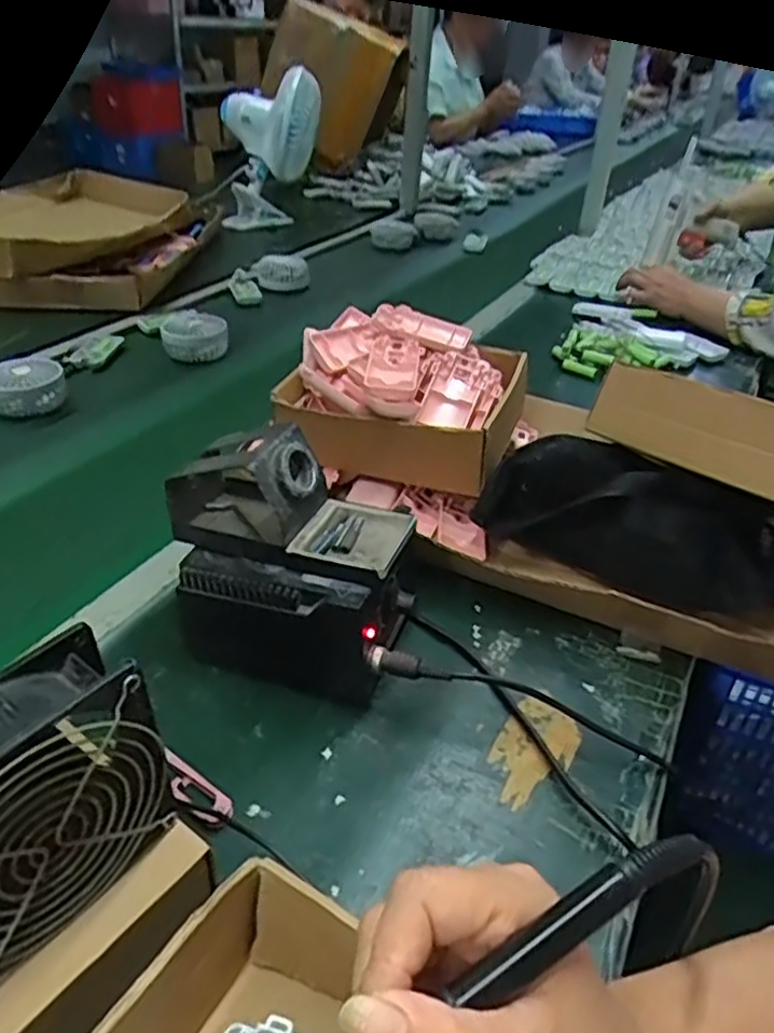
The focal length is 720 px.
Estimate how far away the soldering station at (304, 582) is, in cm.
52.2
